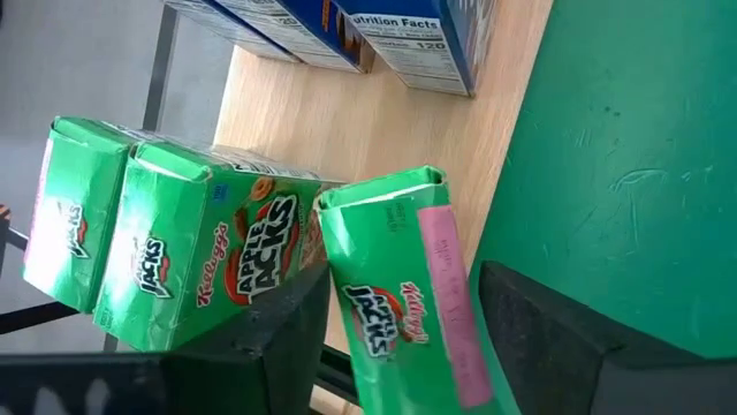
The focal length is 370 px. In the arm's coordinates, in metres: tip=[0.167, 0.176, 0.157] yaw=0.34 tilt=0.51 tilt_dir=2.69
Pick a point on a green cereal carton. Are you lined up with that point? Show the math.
Green cereal carton: pixel (88, 148)
Going straight down, the gripper lands at: (406, 276)
Offset right in the image ~ -0.119 m
Offset up in the image ~ 0.043 m
Image right, in the arm's axes = (cos(yaw), sin(yaw)) = (cos(0.34), sin(0.34)) = (0.943, 0.333)
Image up, in the arm's axes = (-sin(yaw), cos(yaw)) = (-0.333, 0.943)
Move = offset right * image right + offset up * image up = -0.119 * (0.943, 0.333) + 0.043 * (-0.333, 0.943) = (-0.127, 0.001) m
New position = tip + move = (0.167, 0.176) + (-0.127, 0.001) = (0.040, 0.177) m
Distance to move = sqrt((-0.127)**2 + 0.001**2) = 0.127 m
Lined up (within 0.02 m)? 0.127 >= 0.02, so no
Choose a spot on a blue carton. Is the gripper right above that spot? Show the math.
Blue carton: pixel (428, 35)
Going straight down, the gripper lands at: (406, 276)
Offset right in the image ~ 0.002 m
Offset up in the image ~ 0.081 m
Image right, in the arm's axes = (cos(yaw), sin(yaw)) = (cos(0.34), sin(0.34)) = (0.943, 0.333)
Image up, in the arm's axes = (-sin(yaw), cos(yaw)) = (-0.333, 0.943)
Move = offset right * image right + offset up * image up = 0.002 * (0.943, 0.333) + 0.081 * (-0.333, 0.943) = (-0.025, 0.077) m
New position = tip + move = (0.167, 0.176) + (-0.025, 0.077) = (0.142, 0.253) m
Distance to move = sqrt((-0.025)**2 + 0.077**2) = 0.081 m
Lined up (within 0.02 m)? 0.081 >= 0.02, so no
